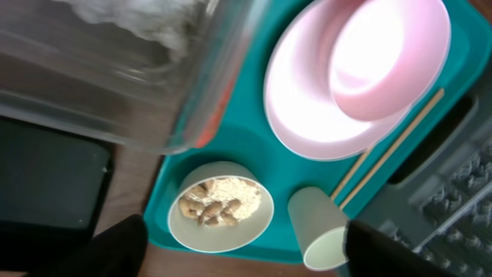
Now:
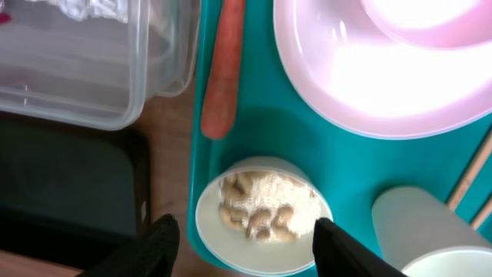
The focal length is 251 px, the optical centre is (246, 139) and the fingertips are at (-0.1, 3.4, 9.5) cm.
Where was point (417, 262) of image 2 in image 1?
[316, 240]
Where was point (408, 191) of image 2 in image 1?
[312, 190]
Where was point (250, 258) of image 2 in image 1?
[201, 239]
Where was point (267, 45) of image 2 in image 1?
[253, 79]
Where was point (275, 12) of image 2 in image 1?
[268, 63]
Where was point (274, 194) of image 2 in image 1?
[229, 190]
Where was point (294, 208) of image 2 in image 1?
[242, 201]
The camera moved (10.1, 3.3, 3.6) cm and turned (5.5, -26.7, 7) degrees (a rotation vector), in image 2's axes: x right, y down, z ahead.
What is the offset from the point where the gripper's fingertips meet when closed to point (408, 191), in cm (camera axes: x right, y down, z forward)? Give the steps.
Match in image 1: (312, 190)
Lens distortion: small
With the camera's turn undone = (312, 190) rotated by (-5.5, 26.7, -7) degrees = (483, 216)
Disparity in x = 483 - 408 = 75 px
Pixels from centre = 483 - 246 = 237 px
Depth = (focal length · move right - pixels from centre · move ahead) / disparity = (251 · 10.1 - 237 · 3.6) / 75 = (2535.1 - 853.2) / 75 = 1681.9 / 75 = 22.4 cm
Right of the camera ≈ 14.6 cm
Down from the camera ≈ 4.7 cm
Offset = (right, down, depth) - fingertips = (14.6, 4.7, 22.4) - (-0.1, 3.4, 9.5) = (14.7, 1.3, 12.9) cm
Between the fingers? no
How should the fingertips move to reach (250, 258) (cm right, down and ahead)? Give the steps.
Match in image 1: (201, 239)
Lens distortion: small
With the camera's turn undone = (201, 239) rotated by (-5.5, 26.7, -7) degrees = (337, 271)
Disparity in x = 337 - 250 = 87 px
Pixels from centre = 337 - 246 = 91 px
Depth = (focal length · move right - pixels from centre · move ahead) / disparity = (251 · 10.1 - 91 · 3.6) / 87 = (2535.1 - 327.6) / 87 = 2207.5 / 87 = 25.4 cm
Right of the camera = (x - centre x) · depth / focal length = (250 - 246) · 25.4 / 251 = 0.4 cm
Down from the camera = (y - centre y) · depth / focal length = (258 - 139) · 25.4 / 251 = 12.0 cm
Offset = (right, down, depth) - fingertips = (0.4, 12.0, 25.4) - (-0.1, 3.4, 9.5) = (0.5, 8.6, 15.9) cm
Between the fingers? no
